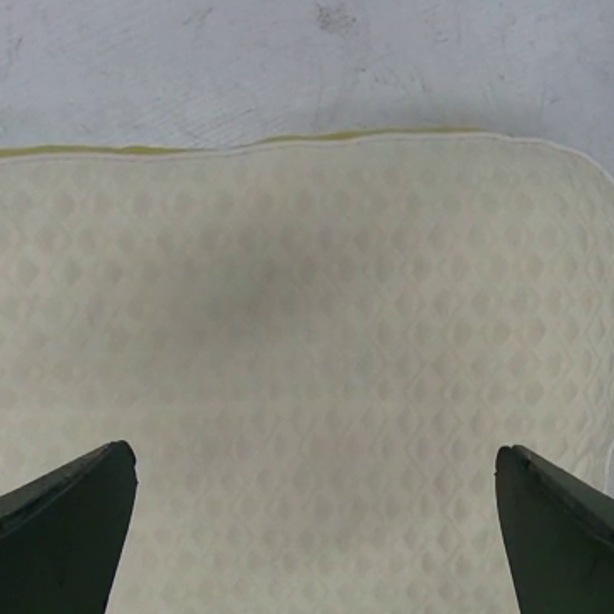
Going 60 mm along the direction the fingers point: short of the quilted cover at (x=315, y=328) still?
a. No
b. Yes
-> b. Yes
